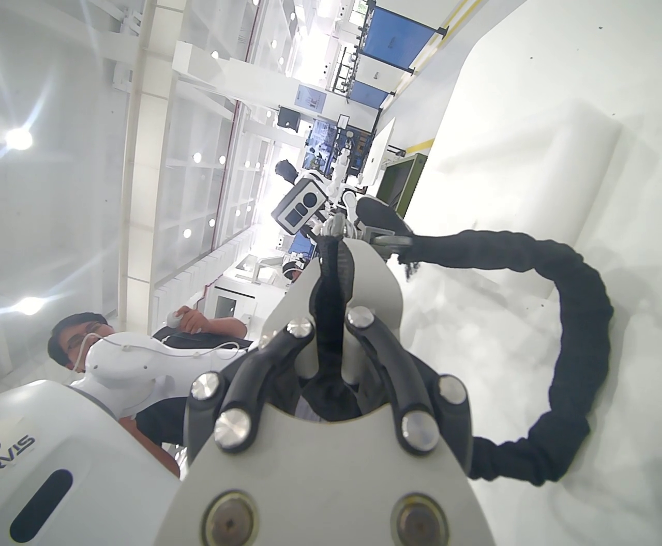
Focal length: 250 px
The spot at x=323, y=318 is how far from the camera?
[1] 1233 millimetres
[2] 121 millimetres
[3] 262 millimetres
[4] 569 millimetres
2
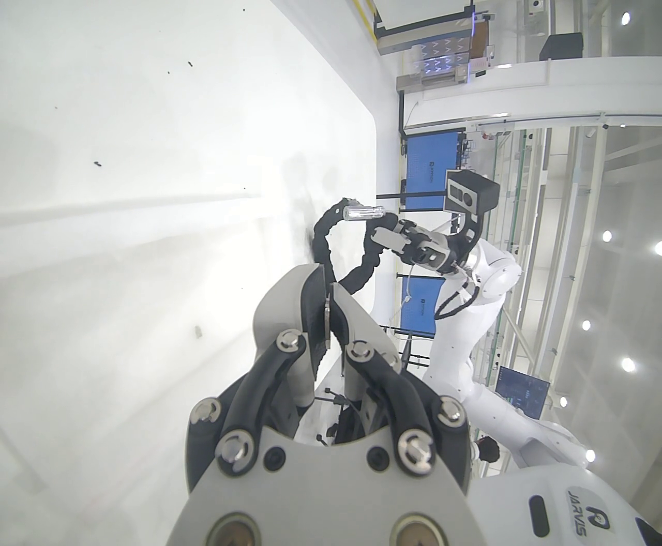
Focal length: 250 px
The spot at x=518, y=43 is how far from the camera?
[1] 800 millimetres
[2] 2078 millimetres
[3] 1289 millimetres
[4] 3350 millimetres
4
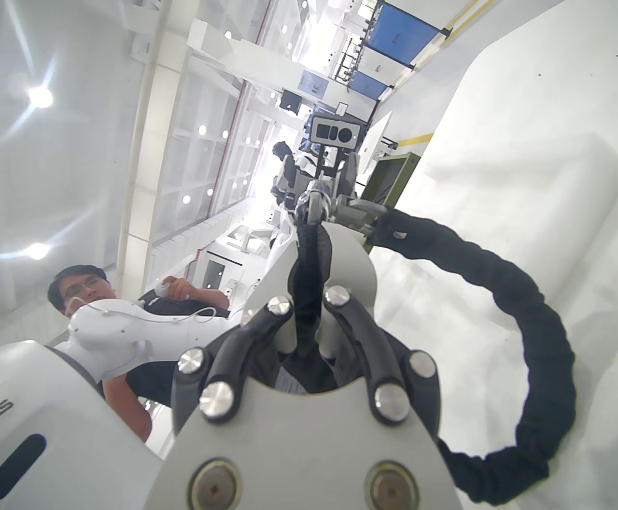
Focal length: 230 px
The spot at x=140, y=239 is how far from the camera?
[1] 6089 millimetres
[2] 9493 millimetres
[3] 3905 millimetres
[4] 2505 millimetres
3
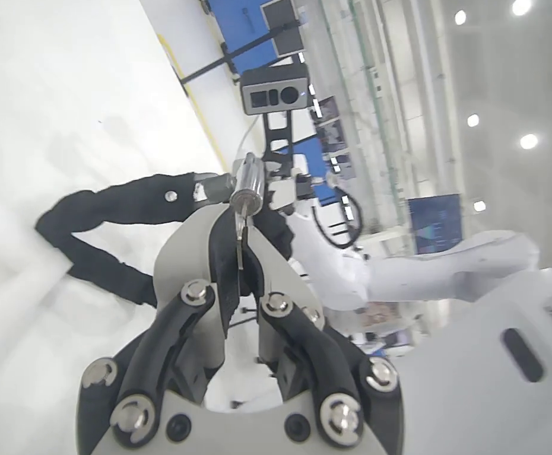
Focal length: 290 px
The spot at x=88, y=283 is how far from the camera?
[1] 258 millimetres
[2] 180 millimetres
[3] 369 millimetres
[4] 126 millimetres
1
